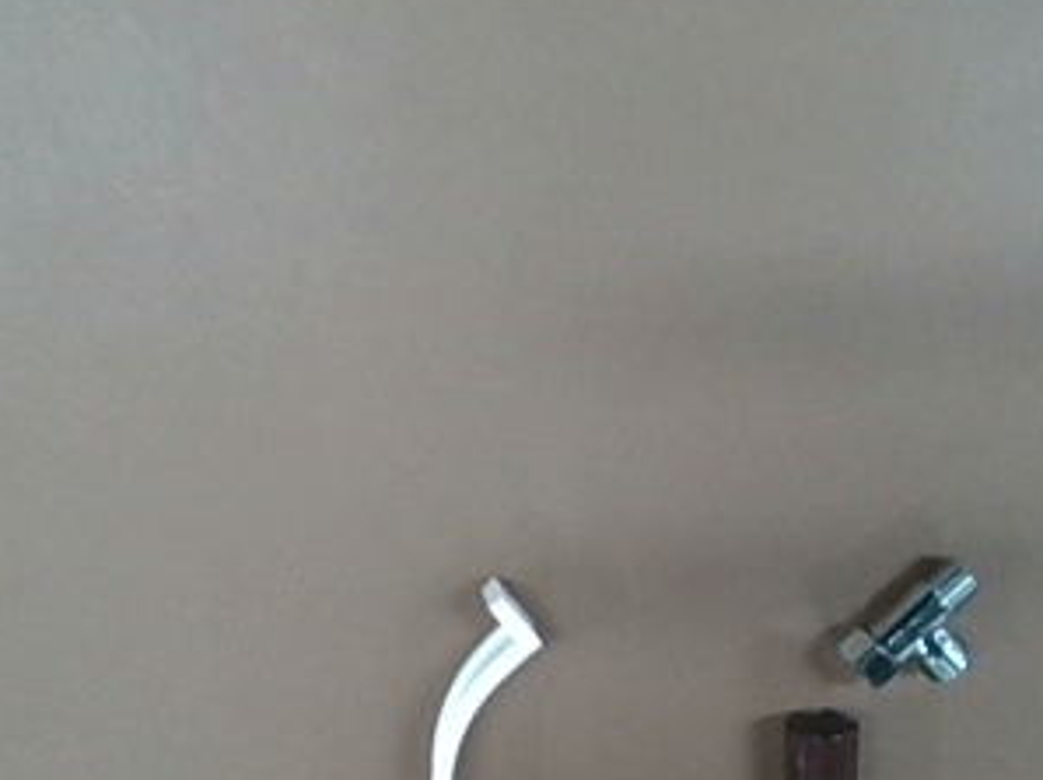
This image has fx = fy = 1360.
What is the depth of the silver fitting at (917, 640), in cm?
52.9
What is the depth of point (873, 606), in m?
0.554
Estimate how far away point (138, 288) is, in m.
0.505
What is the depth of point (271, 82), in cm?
48.8
